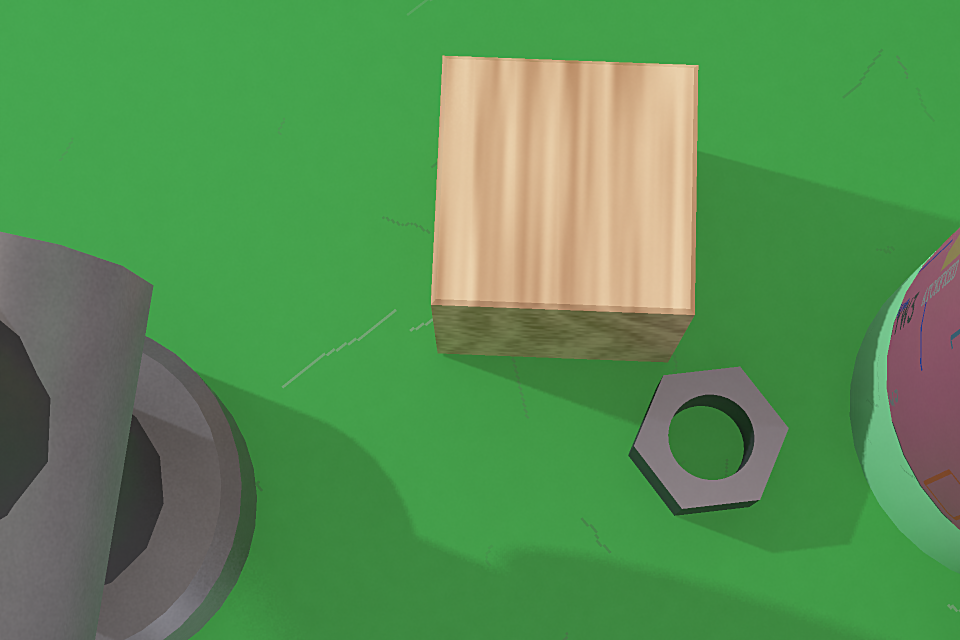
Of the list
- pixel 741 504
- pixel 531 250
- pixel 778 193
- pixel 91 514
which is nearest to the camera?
pixel 91 514

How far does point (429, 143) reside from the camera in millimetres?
437

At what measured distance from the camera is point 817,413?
422 mm

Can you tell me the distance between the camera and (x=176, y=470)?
384 millimetres

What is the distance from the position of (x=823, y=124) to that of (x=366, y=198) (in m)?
0.119

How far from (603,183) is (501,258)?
0.092ft

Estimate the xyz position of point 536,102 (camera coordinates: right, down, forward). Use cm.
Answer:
(1.3, -4.8, 37.9)

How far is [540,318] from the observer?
37.9cm

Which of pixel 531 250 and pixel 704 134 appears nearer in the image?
pixel 531 250

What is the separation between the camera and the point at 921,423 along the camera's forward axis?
35.9 cm

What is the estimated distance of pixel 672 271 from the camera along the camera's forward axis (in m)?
0.370

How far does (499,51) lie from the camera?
44.2cm

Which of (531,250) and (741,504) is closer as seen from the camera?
(531,250)

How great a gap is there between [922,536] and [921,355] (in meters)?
0.069

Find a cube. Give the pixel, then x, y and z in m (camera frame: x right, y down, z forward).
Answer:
[565,208], at (0.019, -0.024, 0.373)

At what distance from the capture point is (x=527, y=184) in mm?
375

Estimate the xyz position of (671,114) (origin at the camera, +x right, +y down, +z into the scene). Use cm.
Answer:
(4.2, -4.6, 37.8)

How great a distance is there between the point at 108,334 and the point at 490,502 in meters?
0.144
